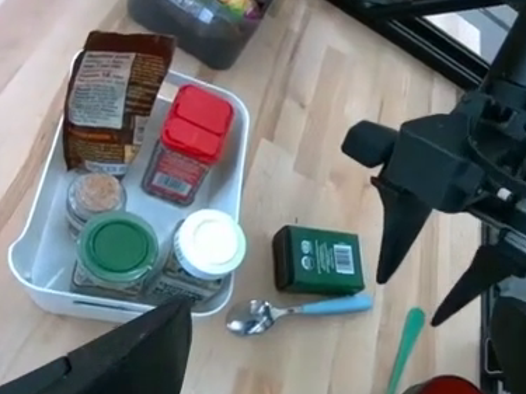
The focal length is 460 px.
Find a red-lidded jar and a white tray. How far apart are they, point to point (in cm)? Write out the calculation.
Red-lidded jar: pixel (190, 147), depth ≈ 33.7 cm
White tray: pixel (42, 248), depth ≈ 34.2 cm
Offset in the image plane ≈ 13.6 cm
Depth offset = 34.2 − 33.7 = 0.5 cm
Total distance = √(offset in the image plane² + depth offset²) = √(13.6² + 0.5²) = 13.6 cm
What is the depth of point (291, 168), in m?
0.488
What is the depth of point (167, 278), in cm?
29.5
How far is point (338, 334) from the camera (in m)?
0.438
